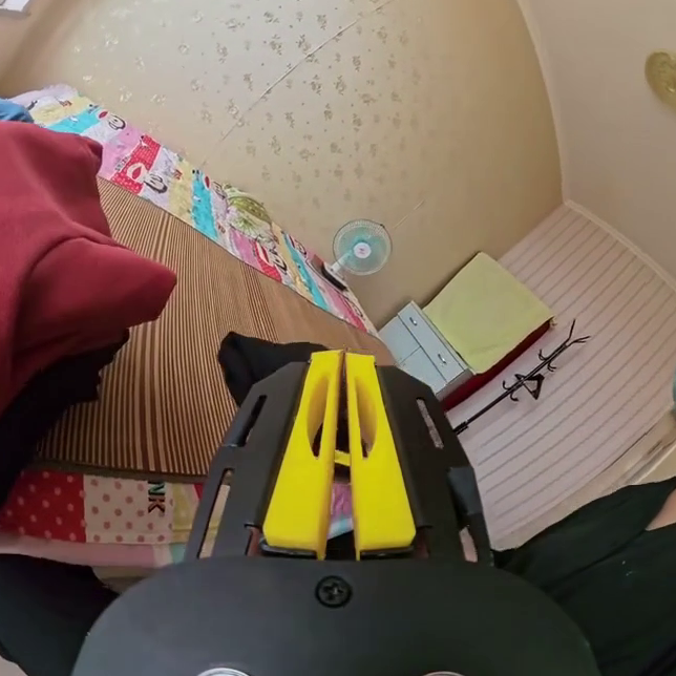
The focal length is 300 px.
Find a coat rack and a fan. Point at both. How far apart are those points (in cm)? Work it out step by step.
Coat rack: at (533, 383), depth ≈ 268.6 cm
Fan: at (359, 247), depth ≈ 207.5 cm
Offset in the image plane ≈ 210.9 cm
Depth offset = 268.6 − 207.5 = 61.1 cm
Straight-line distance = √(offset in the image plane² + depth offset²) = √(210.9² + 61.1²) = 219.6 cm
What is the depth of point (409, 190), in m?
2.234
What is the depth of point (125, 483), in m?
0.309
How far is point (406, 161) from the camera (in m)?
2.016
